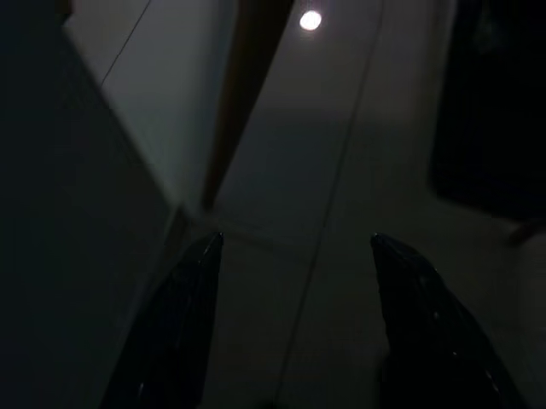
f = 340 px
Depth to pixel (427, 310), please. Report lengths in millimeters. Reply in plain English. Pixel (427, 310) lies at roughly 76 millimeters from the camera.
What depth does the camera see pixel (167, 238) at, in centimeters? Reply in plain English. The depth of pixel (167, 238) is 62 centimeters.
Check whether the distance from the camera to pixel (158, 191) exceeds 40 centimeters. Yep
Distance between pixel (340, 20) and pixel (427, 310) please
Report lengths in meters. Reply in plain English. Pixel (427, 310) lies at a distance from pixel (340, 20) of about 0.97 meters.
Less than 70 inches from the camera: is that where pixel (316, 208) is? Yep
